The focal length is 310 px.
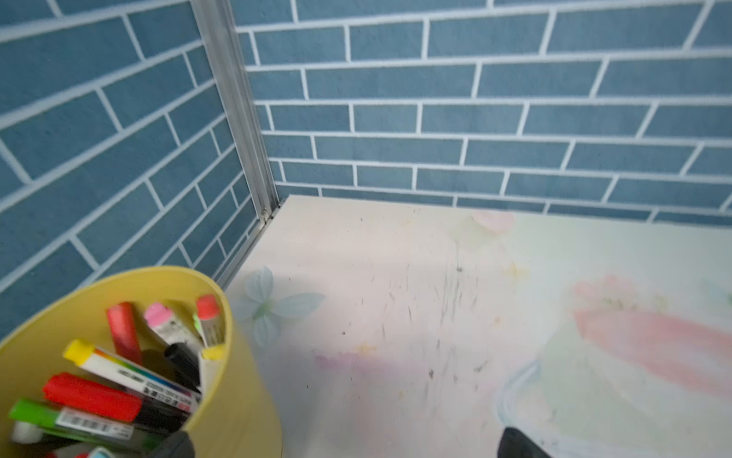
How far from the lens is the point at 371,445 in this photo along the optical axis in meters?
0.230

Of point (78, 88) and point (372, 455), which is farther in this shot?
point (78, 88)

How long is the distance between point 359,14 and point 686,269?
1.456ft

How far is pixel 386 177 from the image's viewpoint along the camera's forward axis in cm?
46.4

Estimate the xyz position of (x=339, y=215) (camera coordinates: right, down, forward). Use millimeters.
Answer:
(-41, -15, 466)

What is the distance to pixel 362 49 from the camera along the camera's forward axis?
0.375 metres

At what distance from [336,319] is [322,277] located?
0.205 ft

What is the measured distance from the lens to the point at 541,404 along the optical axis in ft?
0.834

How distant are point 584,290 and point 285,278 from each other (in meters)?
0.331

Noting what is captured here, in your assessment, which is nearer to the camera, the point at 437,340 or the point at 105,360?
the point at 105,360

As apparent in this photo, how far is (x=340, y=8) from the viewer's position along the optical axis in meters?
0.356

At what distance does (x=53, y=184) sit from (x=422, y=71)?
376mm

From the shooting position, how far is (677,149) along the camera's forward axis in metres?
0.392

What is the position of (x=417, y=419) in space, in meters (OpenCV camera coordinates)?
(0.042, 0.146, 0.245)

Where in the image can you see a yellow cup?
[242,392]

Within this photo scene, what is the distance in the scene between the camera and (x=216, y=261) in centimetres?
43.8

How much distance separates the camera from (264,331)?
0.310m

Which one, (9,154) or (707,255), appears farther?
(707,255)
